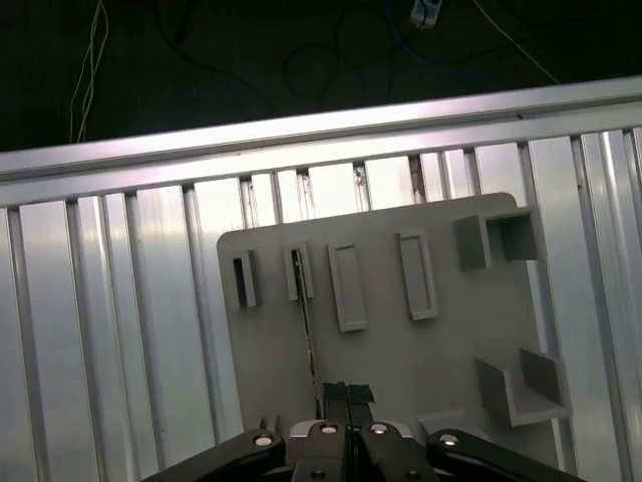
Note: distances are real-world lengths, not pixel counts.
distance from the spot at pixel (539, 36) to the spot at pixel (523, 377) = 122.5 centimetres
distance camera to the spot at pixel (334, 20) = 111.8 centimetres
the spot at pixel (251, 44) farther than the spot at pixel (551, 113) by = 82.1 centimetres
camera range to the spot at pixel (523, 377) = 26.9 centimetres
measured depth of the spot at pixel (108, 20) = 110.6 centimetres
camera depth of the spot at pixel (539, 36) = 114.1 centimetres
sensor-to-spot at pixel (506, 133) distance = 28.3 centimetres
